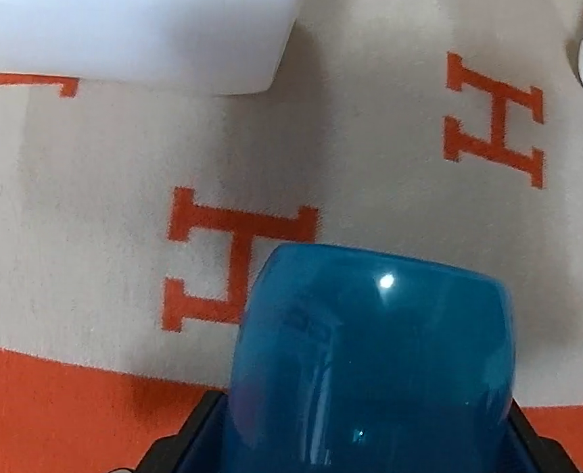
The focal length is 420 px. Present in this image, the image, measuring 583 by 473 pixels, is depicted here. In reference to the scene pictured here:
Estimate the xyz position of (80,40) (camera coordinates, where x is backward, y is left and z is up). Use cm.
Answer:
(-8.9, 5.6, 5.2)

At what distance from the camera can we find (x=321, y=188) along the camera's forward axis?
130 millimetres

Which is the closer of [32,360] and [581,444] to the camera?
[32,360]

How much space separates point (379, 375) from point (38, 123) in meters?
0.133

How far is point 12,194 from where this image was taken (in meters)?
0.119

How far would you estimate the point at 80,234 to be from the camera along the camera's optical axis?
12.1 centimetres

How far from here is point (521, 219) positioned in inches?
5.43

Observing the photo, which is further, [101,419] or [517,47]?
[517,47]

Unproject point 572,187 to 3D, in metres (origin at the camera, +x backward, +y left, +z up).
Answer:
(-0.142, -0.113, 0.024)

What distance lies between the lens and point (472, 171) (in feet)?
0.449

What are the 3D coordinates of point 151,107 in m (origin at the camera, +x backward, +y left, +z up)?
(-0.126, 0.046, 0.043)

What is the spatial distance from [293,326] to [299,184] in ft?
0.202

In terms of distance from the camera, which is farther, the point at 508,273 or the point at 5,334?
the point at 508,273

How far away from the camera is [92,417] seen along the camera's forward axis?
0.386ft

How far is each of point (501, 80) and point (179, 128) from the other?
0.120 m

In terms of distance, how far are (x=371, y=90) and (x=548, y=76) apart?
8.3cm

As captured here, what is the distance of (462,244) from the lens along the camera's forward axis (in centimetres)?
13.5

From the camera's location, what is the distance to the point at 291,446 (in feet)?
0.240

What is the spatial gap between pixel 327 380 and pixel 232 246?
6.3 cm

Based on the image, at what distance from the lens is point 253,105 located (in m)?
0.130

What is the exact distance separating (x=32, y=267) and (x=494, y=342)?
0.446 ft
